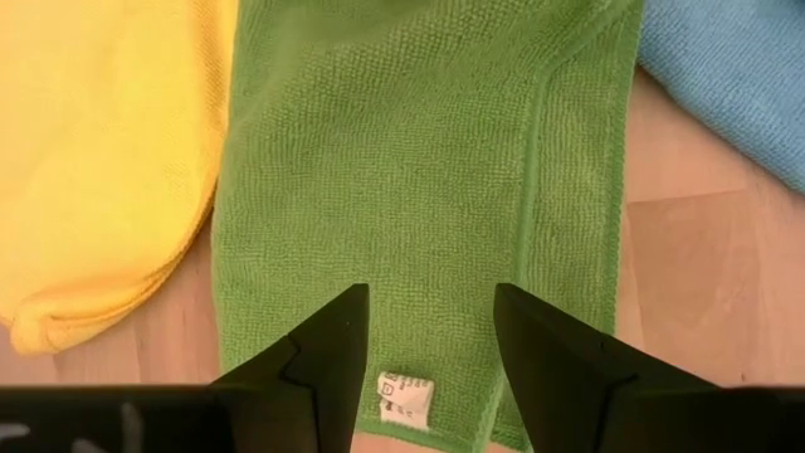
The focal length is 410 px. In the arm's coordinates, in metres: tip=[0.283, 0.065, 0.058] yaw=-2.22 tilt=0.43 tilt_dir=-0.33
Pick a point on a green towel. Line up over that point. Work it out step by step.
Green towel: pixel (423, 167)
Spot straight below the gripper: (450, 280)
Error right in the picture ≈ -0.010 m
Error up in the picture ≈ 0.045 m
Picture right, in the arm's axes = (cos(yaw), sin(yaw)) = (cos(-2.22), sin(-2.22)) = (-0.605, -0.797)
Picture up, in the arm's axes = (-sin(yaw), cos(yaw)) = (0.797, -0.605)
Move = error right × picture right + error up × picture up = -0.010 × (-0.605, -0.797) + 0.045 × (0.797, -0.605) = (0.042, -0.019) m
Goal = tip + move = (0.283, 0.065) + (0.042, -0.019) = (0.325, 0.046) m
Distance to move = √(0.042² + (-0.019)²) = 0.046 m
Lined up already (within 0.02 m)? 0.046 ≥ 0.02, so no
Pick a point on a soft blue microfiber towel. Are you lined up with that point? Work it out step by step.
Soft blue microfiber towel: pixel (722, 45)
Spot straight below the gripper: (450, 280)
Error right in the picture ≈ 0.108 m
Error up in the picture ≈ 0.093 m
Picture right, in the arm's axes = (cos(yaw), sin(yaw)) = (cos(-2.22), sin(-2.22)) = (-0.605, -0.797)
Picture up, in the arm's axes = (-sin(yaw), cos(yaw)) = (0.797, -0.605)
Move = error right × picture right + error up × picture up = 0.108 × (-0.605, -0.797) + 0.093 × (0.797, -0.605) = (0.009, -0.142) m
Goal = tip + move = (0.283, 0.065) + (0.009, -0.142) = (0.292, -0.077) m
Distance to move = √(0.009² + (-0.142)²) = 0.142 m
Lined up (within 0.02 m)? 0.142 ≥ 0.02, so no
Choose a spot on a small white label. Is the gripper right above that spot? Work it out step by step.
Small white label: pixel (406, 391)
Spot straight below the gripper: (450, 280)
Error right in the picture ≈ -0.018 m
Error up in the picture ≈ -0.046 m
Picture right, in the arm's axes = (cos(yaw), sin(yaw)) = (cos(-2.22), sin(-2.22)) = (-0.605, -0.797)
Picture up, in the arm's axes = (-sin(yaw), cos(yaw)) = (0.797, -0.605)
Move = error right × picture right + error up × picture up = -0.018 × (-0.605, -0.797) + (-0.046) × (0.797, -0.605) = (-0.026, 0.042) m
Goal = tip + move = (0.283, 0.065) + (-0.026, 0.042) = (0.257, 0.107) m
Distance to move = √((-0.026)² + 0.042²) = 0.049 m
Lined up (within 0.02 m)? 0.049 ≥ 0.02, so no
